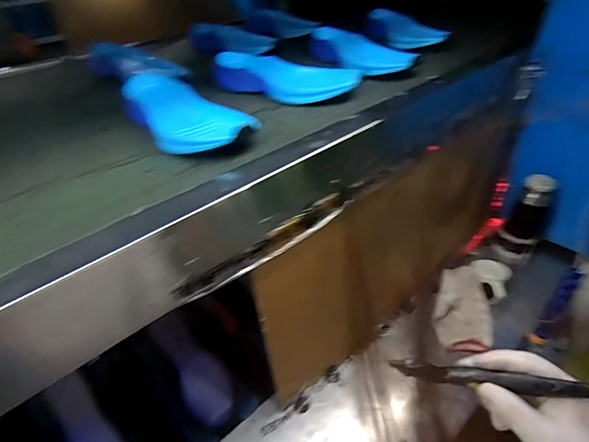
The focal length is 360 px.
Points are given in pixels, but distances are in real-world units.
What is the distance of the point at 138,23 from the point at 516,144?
1.002 m

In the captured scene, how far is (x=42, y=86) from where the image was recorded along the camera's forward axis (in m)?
0.655

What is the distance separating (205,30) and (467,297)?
80.3cm

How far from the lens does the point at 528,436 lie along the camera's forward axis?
27.9 cm

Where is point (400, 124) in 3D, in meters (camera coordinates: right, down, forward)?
(0.173, -0.157, 0.597)

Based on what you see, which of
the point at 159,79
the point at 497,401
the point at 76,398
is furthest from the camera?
the point at 76,398

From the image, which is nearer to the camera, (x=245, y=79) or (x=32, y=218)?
(x=32, y=218)

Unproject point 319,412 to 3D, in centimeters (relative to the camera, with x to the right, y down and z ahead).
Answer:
(4.0, 30.8, 58.7)

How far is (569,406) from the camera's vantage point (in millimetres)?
284

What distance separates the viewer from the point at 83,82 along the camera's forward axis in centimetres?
65.2

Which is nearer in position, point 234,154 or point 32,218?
point 32,218

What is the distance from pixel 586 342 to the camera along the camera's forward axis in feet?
2.814

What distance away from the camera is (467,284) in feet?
2.380

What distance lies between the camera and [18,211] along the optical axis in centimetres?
35.9

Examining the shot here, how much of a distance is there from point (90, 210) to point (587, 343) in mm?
1061

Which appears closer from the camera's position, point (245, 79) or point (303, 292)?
point (245, 79)

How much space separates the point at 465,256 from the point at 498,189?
0.178 meters

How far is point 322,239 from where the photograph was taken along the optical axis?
2.397 feet

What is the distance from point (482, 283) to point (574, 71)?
1.428 ft

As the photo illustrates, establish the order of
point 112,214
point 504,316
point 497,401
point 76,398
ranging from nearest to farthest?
point 497,401, point 112,214, point 76,398, point 504,316

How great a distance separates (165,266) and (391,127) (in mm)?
496

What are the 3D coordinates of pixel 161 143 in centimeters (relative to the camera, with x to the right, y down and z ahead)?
(-15.7, -9.1, 43.0)

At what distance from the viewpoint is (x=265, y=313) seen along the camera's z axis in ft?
2.394
